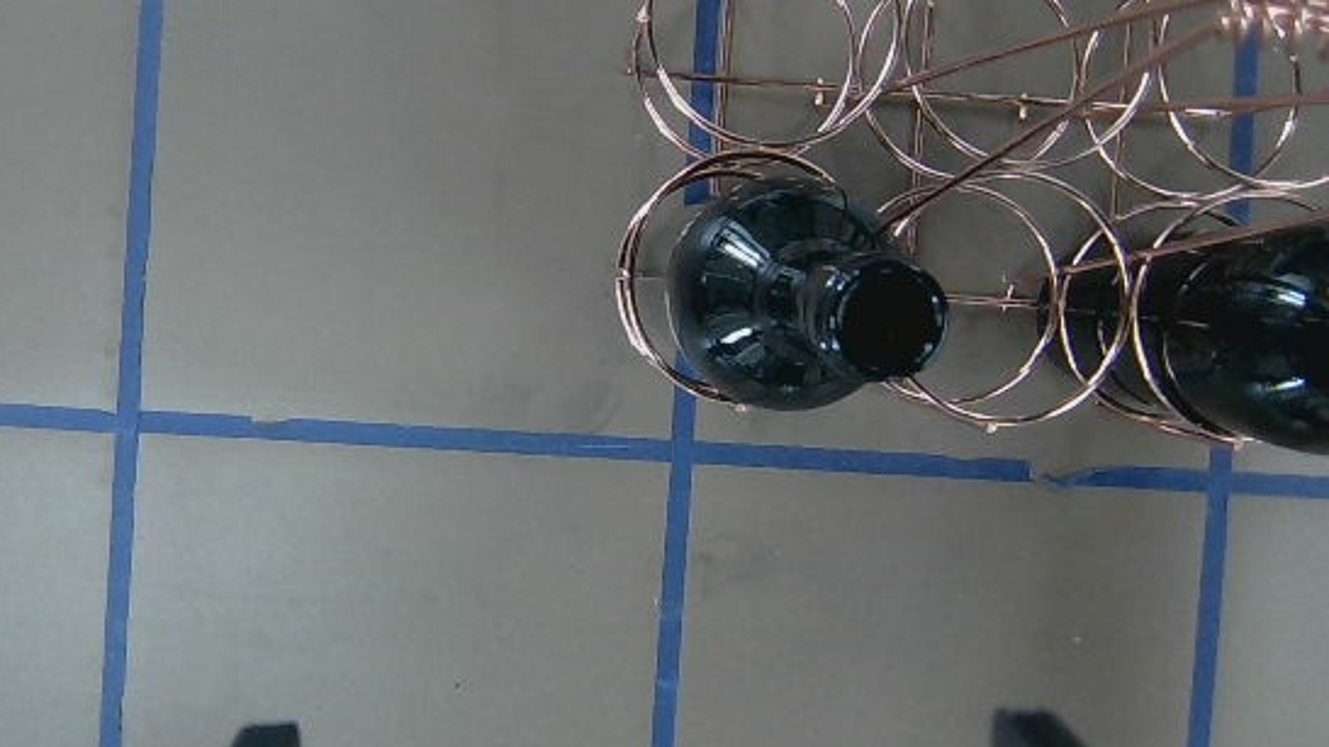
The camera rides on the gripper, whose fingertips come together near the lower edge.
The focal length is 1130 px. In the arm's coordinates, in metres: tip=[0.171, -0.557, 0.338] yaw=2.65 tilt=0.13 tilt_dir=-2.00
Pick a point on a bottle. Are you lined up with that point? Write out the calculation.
Bottle: at (758, 254)
Where the gripper would land: (592, 483)
Offset right in the image ≈ 0.045 m
Offset up in the image ≈ 0.084 m
Image right, in the arm's axes = (cos(yaw), sin(yaw)) = (cos(2.65), sin(2.65)) = (-0.882, 0.472)
Image up, in the arm's axes = (-sin(yaw), cos(yaw)) = (-0.472, -0.882)
Move = offset right · image right + offset up · image up = 0.045 · (-0.882, 0.472) + 0.084 · (-0.472, -0.882) = (-0.079, -0.053) m
Goal = tip + move = (0.171, -0.557) + (-0.079, -0.053) = (0.092, -0.610) m
Length of the move = √((-0.079)² + (-0.053)²) = 0.095 m
Lined up (within 0.02 m)? 0.095 ≥ 0.02, so no
